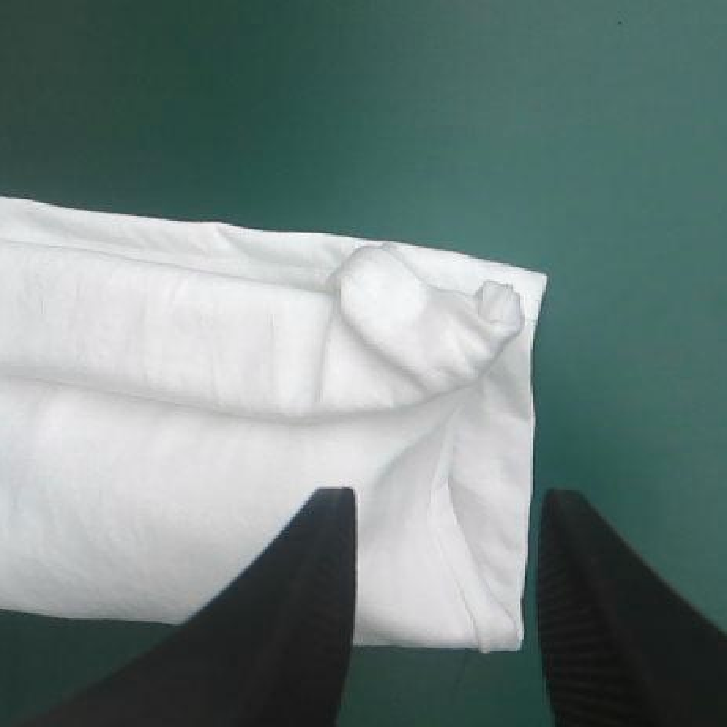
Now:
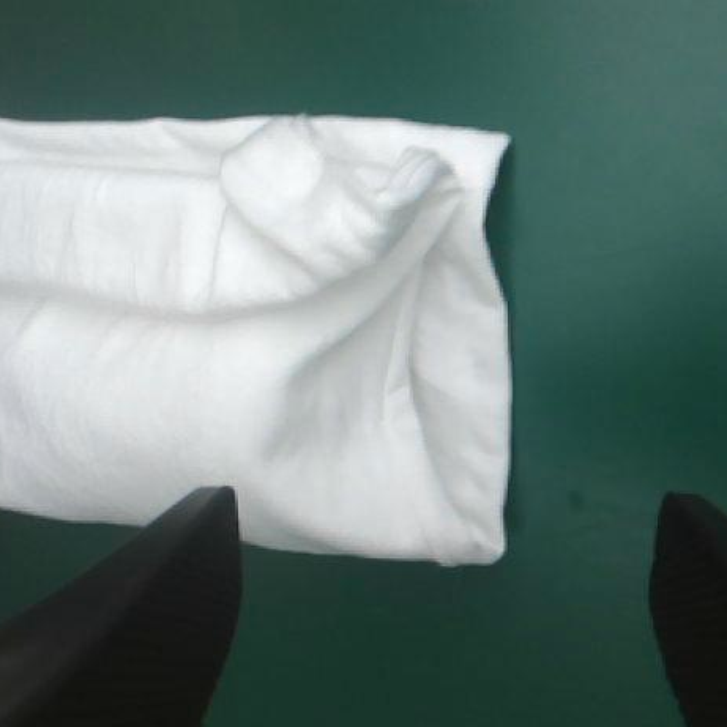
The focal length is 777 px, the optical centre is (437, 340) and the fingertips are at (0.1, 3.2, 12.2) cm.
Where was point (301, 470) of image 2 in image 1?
[373, 563]
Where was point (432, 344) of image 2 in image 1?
[467, 449]
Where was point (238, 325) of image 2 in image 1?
[326, 428]
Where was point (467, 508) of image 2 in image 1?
[499, 600]
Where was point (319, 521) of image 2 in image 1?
[386, 610]
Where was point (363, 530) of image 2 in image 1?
[421, 619]
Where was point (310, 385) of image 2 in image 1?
[386, 484]
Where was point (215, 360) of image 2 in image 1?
[304, 460]
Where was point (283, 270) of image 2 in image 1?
[390, 382]
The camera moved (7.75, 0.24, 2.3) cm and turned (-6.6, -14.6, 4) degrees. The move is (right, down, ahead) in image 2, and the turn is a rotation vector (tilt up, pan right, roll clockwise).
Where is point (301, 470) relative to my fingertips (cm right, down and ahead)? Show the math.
In image 1: (373, 563)
Lens distortion: small
Without the rotation = (373, 563) rotated by (6.6, 14.6, -4) degrees = (584, 468)
Parallax in x = 584 - 301 = 283 px
Pixels from centre = 584 - 437 = 147 px
Depth = (focal length * move right - pixels from centre * move ahead) / parallax = (777 * 7.75 - 147 * 2.3) / 283 = (6021.75 - 338.1) / 283 = 5683.65 / 283 = 20.1 cm
Right of the camera = (x - centre x) * depth / focal length = (301 - 437) * 20.1 / 777 = -3.5 cm
Down from the camera = (y - centre y) * depth / focal length = (470 - 340) * 20.1 / 777 = 3.4 cm
Offset = (right, down, depth) - fingertips = (-3.5, 3.4, 20.1) - (0.1, 3.2, 12.2) = (-3.6, 0.2, 7.9) cm
Between the fingers? no
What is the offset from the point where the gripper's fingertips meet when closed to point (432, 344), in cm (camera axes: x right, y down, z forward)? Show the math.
In image 1: (467, 449)
Lens distortion: small
Without the rotation = (467, 449) rotated by (6.6, 14.6, -4) degrees = (675, 352)
Parallax in x = 675 - 432 = 243 px
Pixels from centre = 675 - 437 = 238 px
Depth = (focal length * move right - pixels from centre * move ahead) / parallax = (777 * 7.75 - 238 * 2.3) / 243 = (6021.75 - 547.4) / 243 = 5474.35 / 243 = 22.5 cm
Right of the camera = (x - centre x) * depth / focal length = (432 - 437) * 22.5 / 777 = -0.1 cm
Down from the camera = (y - centre y) * depth / focal length = (344 - 340) * 22.5 / 777 = 0.1 cm
Offset = (right, down, depth) - fingertips = (-0.1, 0.1, 22.5) - (0.1, 3.2, 12.2) = (-0.2, -3.1, 10.3) cm
Between the fingers? no
